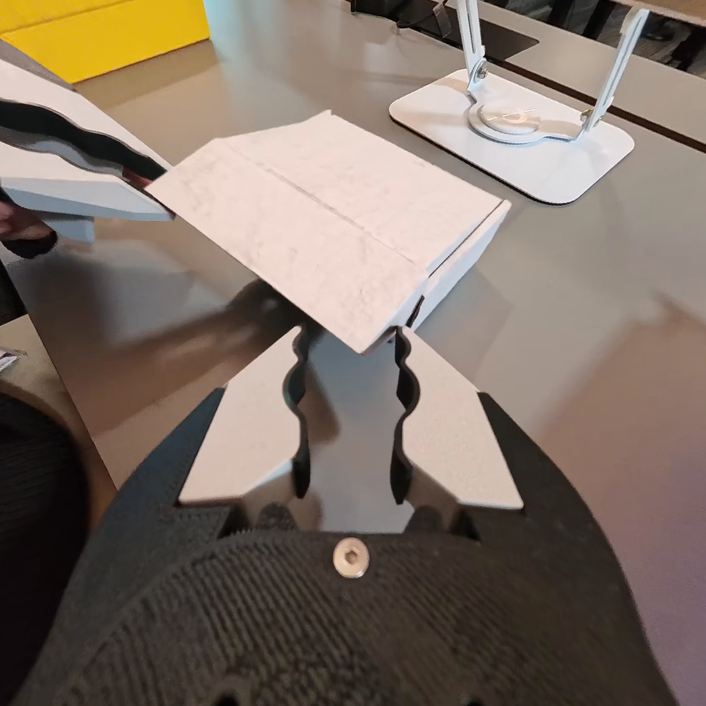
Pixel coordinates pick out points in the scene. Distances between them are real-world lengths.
The distance of point [389, 193] from point [460, 402] is about 13.6 cm.
With point [294, 316] set to zero depth, point [342, 28] sits at 22.9 cm.
The vector from point [294, 316] to point [556, 303] has a length of 19.3 cm.
Between point [460, 402] and point [389, 193], the one that lies farther from the camera is point [389, 193].
The range from the camera to point [353, 289] is 13.7 cm.
